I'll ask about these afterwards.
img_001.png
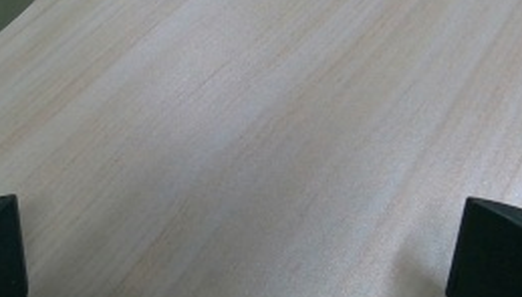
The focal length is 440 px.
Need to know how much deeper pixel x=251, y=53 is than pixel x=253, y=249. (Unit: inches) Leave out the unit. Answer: 1.2
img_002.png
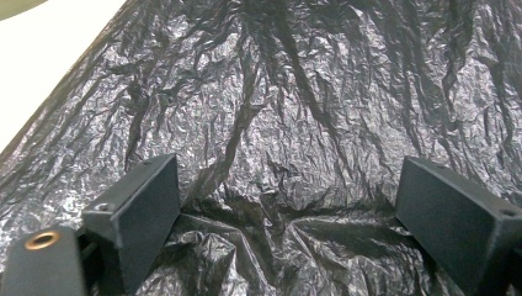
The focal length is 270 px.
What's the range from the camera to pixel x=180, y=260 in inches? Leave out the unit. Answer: 3.7
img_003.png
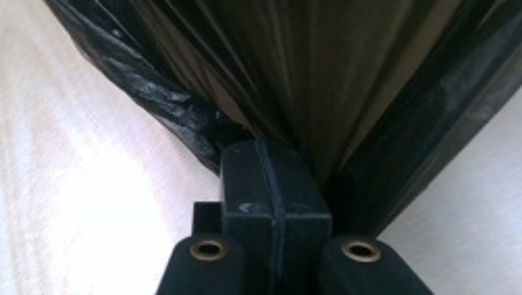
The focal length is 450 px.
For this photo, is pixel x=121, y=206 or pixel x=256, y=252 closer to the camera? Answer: pixel x=256, y=252
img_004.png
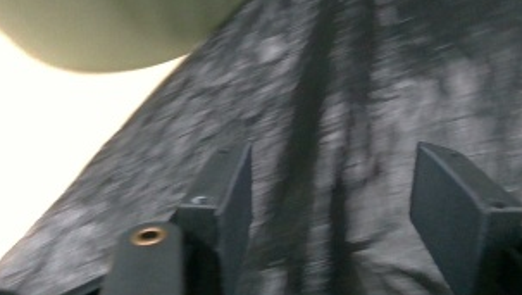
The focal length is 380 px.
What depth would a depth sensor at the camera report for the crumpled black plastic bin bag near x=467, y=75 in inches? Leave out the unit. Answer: 7.2
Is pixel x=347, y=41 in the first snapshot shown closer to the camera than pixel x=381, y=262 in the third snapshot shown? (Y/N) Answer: N
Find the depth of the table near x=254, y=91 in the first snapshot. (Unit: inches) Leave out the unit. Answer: 4.9
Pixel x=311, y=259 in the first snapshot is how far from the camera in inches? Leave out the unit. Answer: 4.0
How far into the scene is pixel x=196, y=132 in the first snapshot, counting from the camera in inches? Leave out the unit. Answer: 4.5
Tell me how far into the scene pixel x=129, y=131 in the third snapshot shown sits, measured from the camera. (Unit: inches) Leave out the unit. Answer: 5.0
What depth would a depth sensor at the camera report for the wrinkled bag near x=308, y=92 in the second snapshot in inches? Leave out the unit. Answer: 6.2
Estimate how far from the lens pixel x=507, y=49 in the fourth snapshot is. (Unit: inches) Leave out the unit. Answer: 7.4
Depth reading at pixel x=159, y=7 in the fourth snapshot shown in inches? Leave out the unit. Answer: 7.1
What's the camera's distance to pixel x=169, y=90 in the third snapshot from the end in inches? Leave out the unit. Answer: 6.5
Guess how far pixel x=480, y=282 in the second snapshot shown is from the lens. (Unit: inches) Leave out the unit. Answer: 2.7
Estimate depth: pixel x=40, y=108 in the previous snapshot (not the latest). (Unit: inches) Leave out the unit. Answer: 5.2
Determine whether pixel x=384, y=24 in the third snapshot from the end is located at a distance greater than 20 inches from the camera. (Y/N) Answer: N
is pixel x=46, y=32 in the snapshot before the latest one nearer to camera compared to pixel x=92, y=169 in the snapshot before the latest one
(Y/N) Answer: N
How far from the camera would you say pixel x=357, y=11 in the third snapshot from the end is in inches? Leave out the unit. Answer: 7.4
